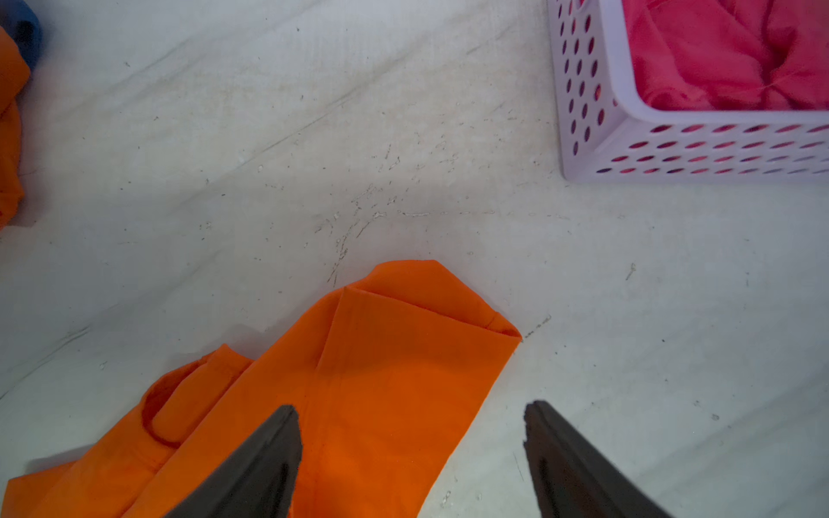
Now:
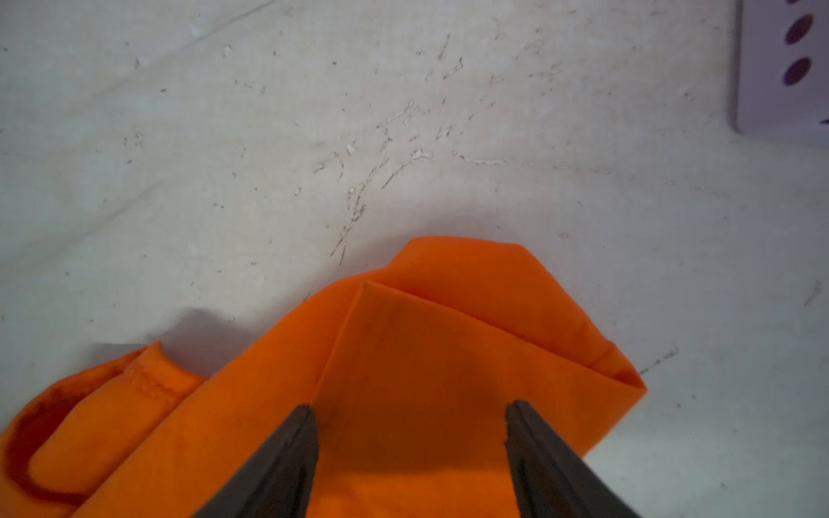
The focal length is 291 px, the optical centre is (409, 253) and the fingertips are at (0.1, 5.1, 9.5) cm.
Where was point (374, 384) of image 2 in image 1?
[354, 346]
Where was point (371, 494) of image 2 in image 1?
[359, 425]
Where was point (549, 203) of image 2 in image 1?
[459, 235]
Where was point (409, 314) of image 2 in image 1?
[373, 304]
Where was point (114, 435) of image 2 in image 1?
[202, 398]
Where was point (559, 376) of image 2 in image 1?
[466, 334]
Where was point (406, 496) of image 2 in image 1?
[380, 420]
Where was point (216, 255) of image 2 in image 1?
[256, 290]
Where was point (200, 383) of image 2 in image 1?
[250, 363]
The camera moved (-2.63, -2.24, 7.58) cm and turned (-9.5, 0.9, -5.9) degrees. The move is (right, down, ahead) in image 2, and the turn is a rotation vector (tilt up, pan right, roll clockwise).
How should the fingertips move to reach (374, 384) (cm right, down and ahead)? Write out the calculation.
Same point in image 1: (354, 346)
Lens distortion: small
With the camera's turn undone = (354, 346) rotated by (9.5, -0.9, 5.9) degrees = (345, 289)
Parallax in y = 289 - 384 = -95 px
Pixels from centre = 289 - 253 = 36 px
Depth = (focal length * move down - pixels from centre * move ahead) / parallax = (291 * (-2.24) - 36 * 7.58) / (-95) = (-651.84 - 272.88) / (-95) = -924.72 / (-95) = 9.7 cm
Right of the camera ~ -1.2 cm
Down from the camera ~ 4.1 cm
From the fingertips = (right, down, depth) - fingertips = (-1.2, 4.1, 9.7) - (0.1, 5.1, 9.5) = (-1.3, -1.0, 0.2) cm
Between the fingers? maybe
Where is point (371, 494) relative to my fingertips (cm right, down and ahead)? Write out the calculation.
Same point in image 1: (359, 425)
Lens distortion: small
With the camera's turn undone = (359, 425) rotated by (9.5, -0.9, 5.9) degrees = (344, 360)
Parallax in y = 360 - 494 = -134 px
Pixels from centre = 360 - 253 = 107 px
Depth = (focal length * move down - pixels from centre * move ahead) / parallax = (291 * (-2.24) - 107 * 7.58) / (-134) = (-651.84 - 811.06) / (-134) = -1462.9 / (-134) = 10.9 cm
Right of the camera ~ -1.4 cm
Down from the camera ~ 8.5 cm
From the fingertips = (right, down, depth) - fingertips = (-1.4, 8.5, 10.9) - (0.1, 5.1, 9.5) = (-1.5, 3.4, 1.4) cm
Between the fingers? no
